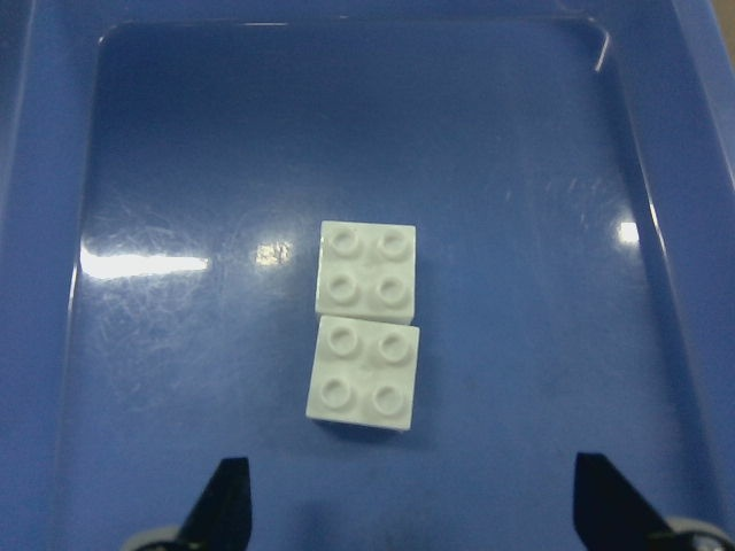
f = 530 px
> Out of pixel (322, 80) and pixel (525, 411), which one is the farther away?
pixel (322, 80)
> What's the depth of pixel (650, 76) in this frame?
21.3 cm
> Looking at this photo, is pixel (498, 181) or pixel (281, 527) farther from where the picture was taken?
pixel (498, 181)
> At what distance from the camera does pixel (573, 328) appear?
19.2 cm
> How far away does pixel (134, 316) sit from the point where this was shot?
18.6 cm
